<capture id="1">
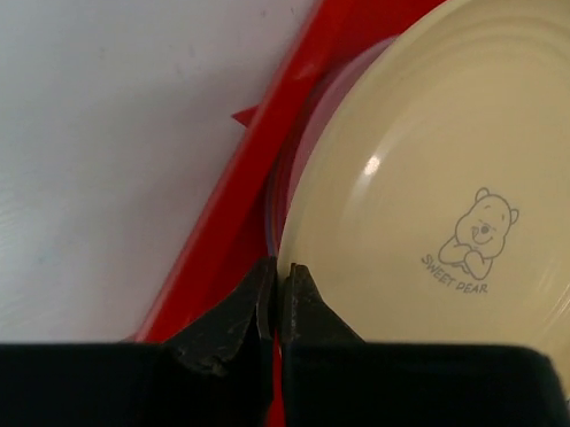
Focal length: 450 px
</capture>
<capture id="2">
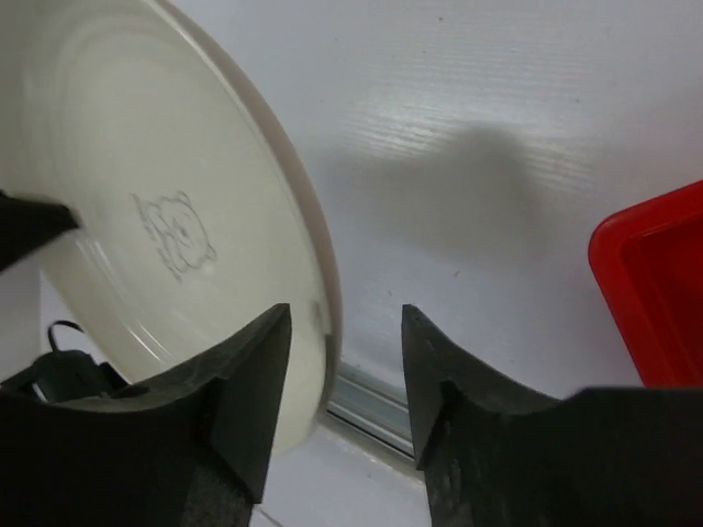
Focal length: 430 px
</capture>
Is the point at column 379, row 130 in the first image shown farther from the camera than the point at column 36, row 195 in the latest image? No
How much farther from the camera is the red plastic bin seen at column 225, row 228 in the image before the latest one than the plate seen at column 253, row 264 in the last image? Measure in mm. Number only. 40
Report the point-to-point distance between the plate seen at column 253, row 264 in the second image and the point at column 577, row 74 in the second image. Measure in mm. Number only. 234
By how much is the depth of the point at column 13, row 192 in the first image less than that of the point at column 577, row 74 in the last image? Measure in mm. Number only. 45
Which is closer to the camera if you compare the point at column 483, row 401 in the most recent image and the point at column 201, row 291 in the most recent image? point at column 483, row 401 in the most recent image
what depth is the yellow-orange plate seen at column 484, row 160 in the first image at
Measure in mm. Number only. 174
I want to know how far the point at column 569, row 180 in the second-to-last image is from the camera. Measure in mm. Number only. 192
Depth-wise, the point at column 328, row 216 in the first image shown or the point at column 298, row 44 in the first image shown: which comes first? point at column 328, row 216 in the first image shown
